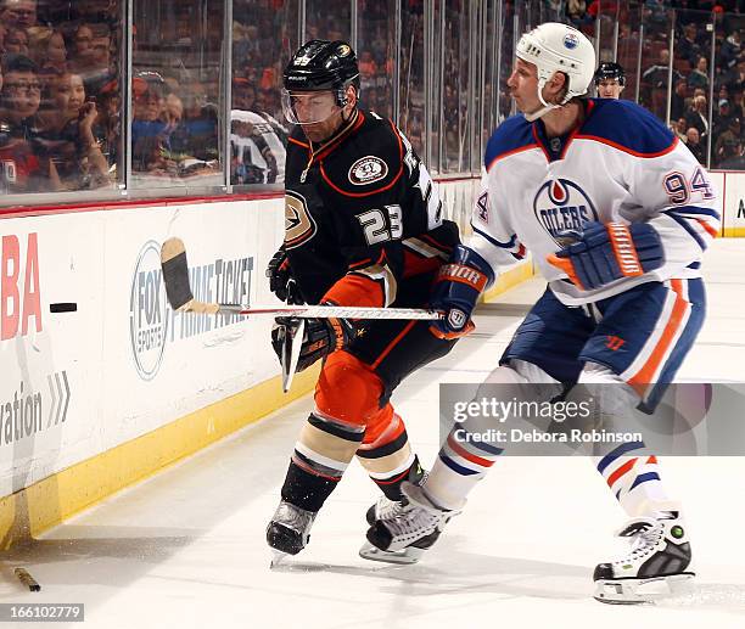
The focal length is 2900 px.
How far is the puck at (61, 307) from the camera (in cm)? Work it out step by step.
Endpoints: (49, 308), (77, 307)
True span ≈ 6.8 cm
Apparent span = √((77 − 49)² + (308 − 307)²) = 28 px
Depth = focal length × true span / apparent span = 2900 × 6.8 / 28 = 704.3 cm
